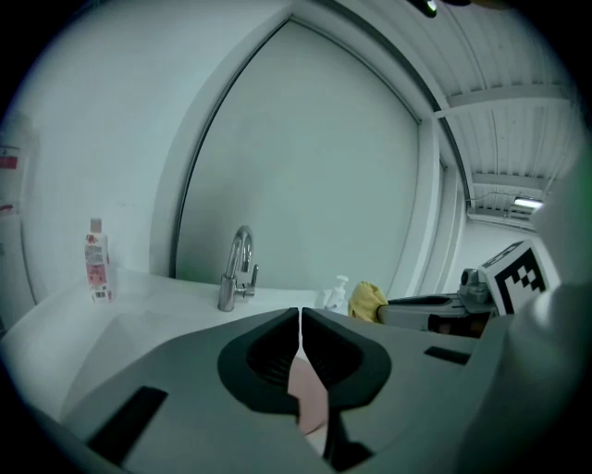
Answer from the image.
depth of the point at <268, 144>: 529 mm
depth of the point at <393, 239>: 987 mm
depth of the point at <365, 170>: 760 mm
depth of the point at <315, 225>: 684 mm
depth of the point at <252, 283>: 409 mm
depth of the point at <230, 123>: 451 mm
